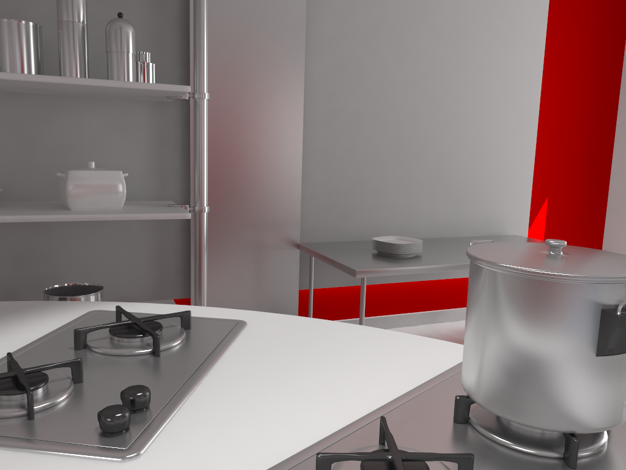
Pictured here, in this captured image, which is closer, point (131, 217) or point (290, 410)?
point (290, 410)

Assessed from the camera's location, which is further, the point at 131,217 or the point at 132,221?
the point at 132,221

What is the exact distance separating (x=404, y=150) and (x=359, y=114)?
14.5 inches

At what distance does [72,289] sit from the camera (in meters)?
2.43

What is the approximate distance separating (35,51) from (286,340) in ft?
5.85

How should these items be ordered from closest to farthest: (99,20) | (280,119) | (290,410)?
(290,410) < (99,20) < (280,119)

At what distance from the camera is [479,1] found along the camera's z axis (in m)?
3.29

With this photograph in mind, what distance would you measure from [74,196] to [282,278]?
1.20 m

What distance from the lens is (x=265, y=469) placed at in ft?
1.75

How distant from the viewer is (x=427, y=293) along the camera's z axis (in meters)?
3.84

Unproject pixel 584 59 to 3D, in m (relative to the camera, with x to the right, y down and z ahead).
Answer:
(2.03, -1.31, 4.06)

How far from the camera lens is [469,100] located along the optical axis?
133 inches

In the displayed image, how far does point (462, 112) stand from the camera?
3.36 meters

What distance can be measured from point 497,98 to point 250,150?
1679mm

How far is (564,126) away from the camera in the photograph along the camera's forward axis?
4086 millimetres

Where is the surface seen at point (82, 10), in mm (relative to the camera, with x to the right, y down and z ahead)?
(-889, -865, 2087)

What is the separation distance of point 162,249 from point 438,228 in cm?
169

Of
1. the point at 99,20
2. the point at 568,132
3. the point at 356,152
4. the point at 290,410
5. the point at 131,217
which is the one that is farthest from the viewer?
the point at 568,132

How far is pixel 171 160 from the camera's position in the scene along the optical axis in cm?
274

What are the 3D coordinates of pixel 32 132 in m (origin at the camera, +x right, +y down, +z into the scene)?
(-1.29, -0.47, 2.48)

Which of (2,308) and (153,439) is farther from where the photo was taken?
(2,308)

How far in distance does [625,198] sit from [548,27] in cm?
146

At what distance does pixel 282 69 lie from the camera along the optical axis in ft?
9.23
